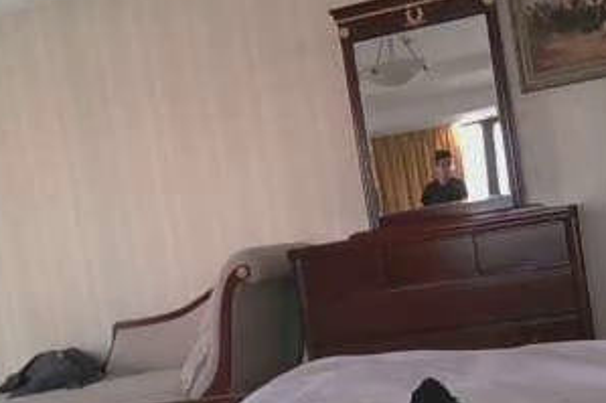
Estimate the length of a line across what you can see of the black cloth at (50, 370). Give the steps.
Real size ≈ 43.1 cm
Endpoints: (7, 377), (99, 364)
Size in the image = √((99 − 7)² + (377 − 364)²) = 93 px
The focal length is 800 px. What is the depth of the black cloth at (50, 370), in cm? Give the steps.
Distance = focal length × real size / size in the image = 800 × 43.1 / 93 = 370.8 cm
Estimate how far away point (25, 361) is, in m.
4.178
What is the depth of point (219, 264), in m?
3.841
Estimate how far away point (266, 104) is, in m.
3.696
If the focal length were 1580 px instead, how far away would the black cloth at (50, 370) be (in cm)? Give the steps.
Distance = focal length × real size / size in the image = 1580 × 43.1 / 93 = 732.2 cm
